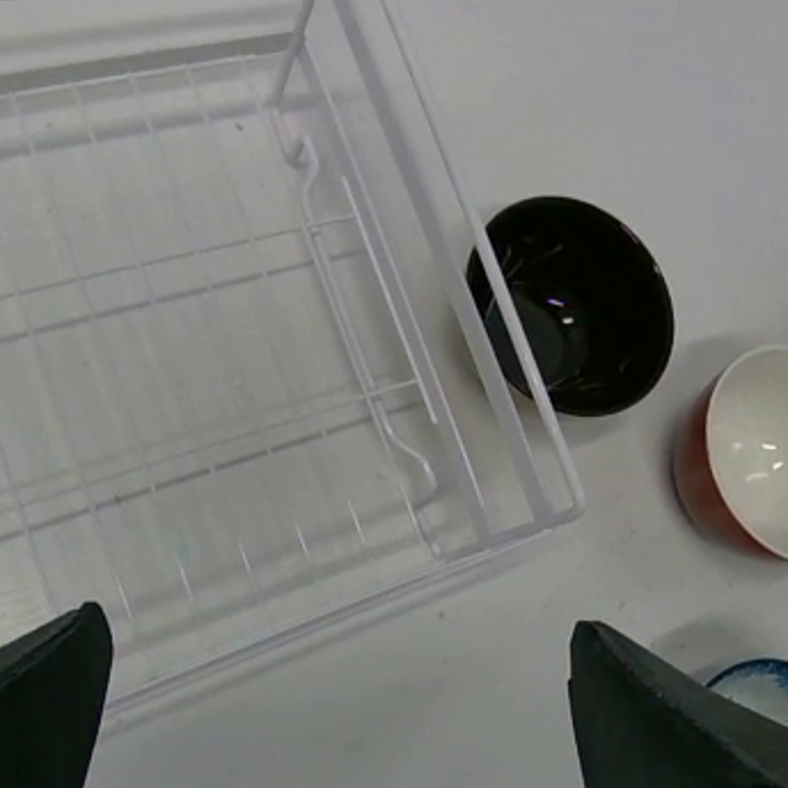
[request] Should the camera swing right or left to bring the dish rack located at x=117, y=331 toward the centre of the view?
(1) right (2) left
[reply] 2
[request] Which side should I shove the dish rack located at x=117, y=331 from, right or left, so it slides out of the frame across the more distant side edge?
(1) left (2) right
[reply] 1
